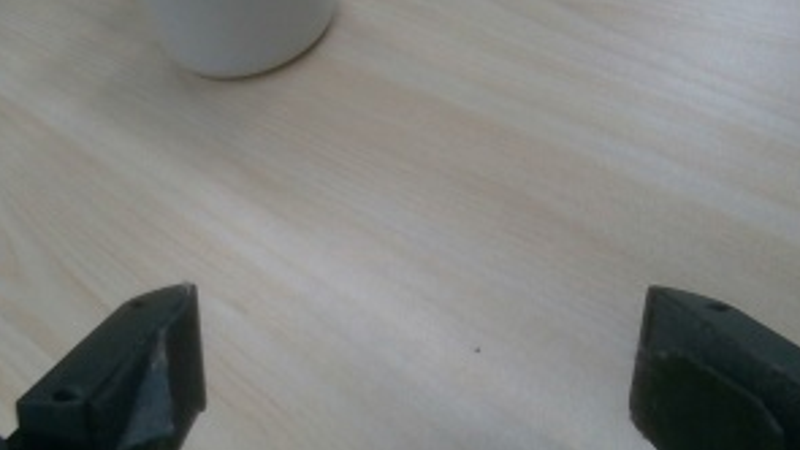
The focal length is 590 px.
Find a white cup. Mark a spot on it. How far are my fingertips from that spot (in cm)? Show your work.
Where the fingertips would meet: pixel (408, 321), depth ~ 11.2 cm
White cup: pixel (242, 4), depth ~ 19.5 cm
Ahead = object depth - fingertip depth = 19.5 - 11.2 = 8.3 cm
Right of the fingertips ~ -4.8 cm
Down from the fingertips ~ -10.0 cm
Distance = sqrt(ahead**2 + right**2 + down**2) = sqrt(8.3**2 + (-4.8)**2 + (-10.0)**2) = 13.9 cm
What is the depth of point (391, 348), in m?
0.152
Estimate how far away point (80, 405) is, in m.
0.064
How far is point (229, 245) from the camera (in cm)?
17.8
